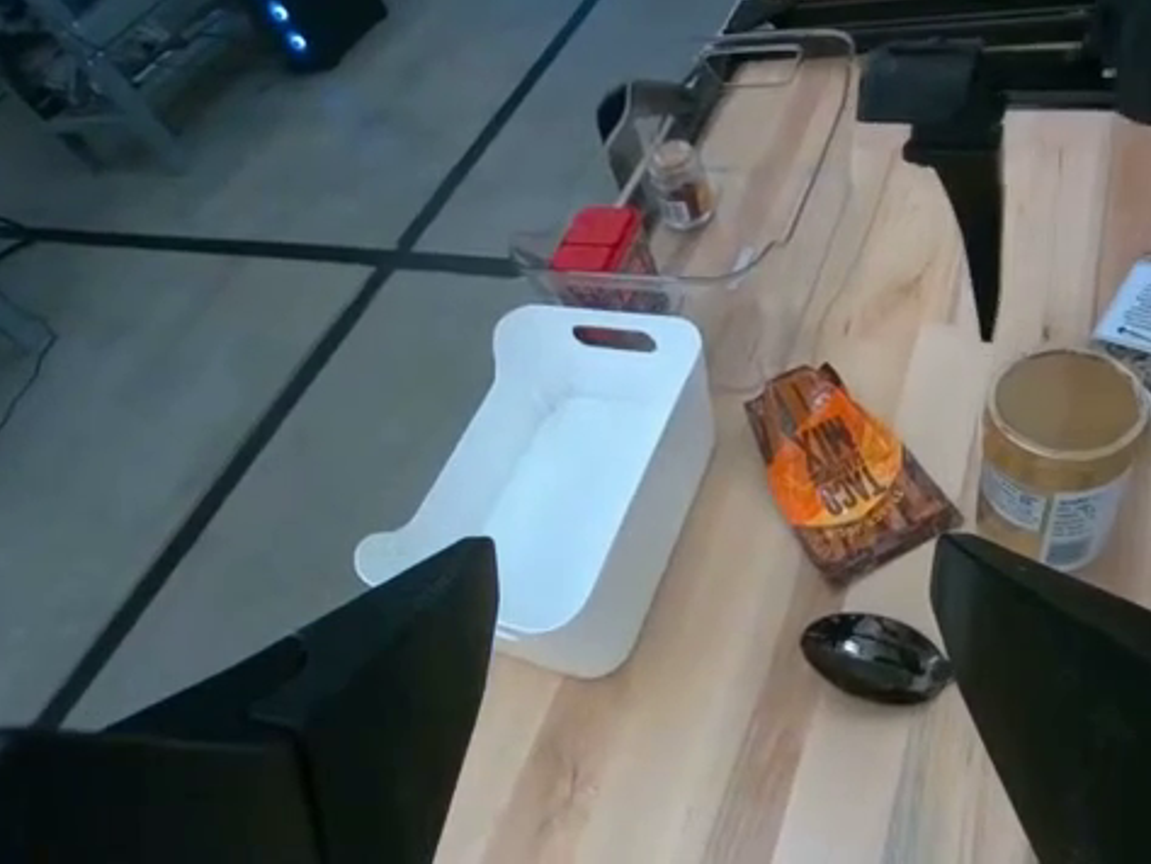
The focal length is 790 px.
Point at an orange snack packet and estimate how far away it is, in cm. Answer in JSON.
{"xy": [863, 503], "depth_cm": 43.5}
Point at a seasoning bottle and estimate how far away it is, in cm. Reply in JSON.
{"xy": [681, 180], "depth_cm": 59.4}
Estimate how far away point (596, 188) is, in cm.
229.9
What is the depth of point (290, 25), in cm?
325.6
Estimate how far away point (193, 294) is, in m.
2.585
